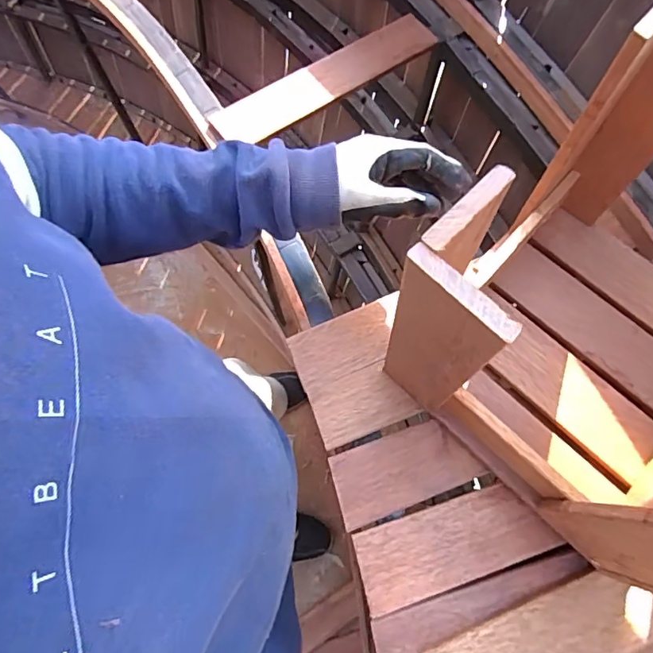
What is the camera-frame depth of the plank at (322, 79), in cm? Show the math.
Edge pixels: (220, 136), (429, 29)
Actual span parallel to the image plane ≈ 31.2 cm
Span in the image = √((429 − 220)² + (136 − 29)²) = 235 px
Focal length ≈ 500 px
Depth = focal length × actual span ÷ span in the image = 500 × 31.2 ÷ 235 = 66.4 cm
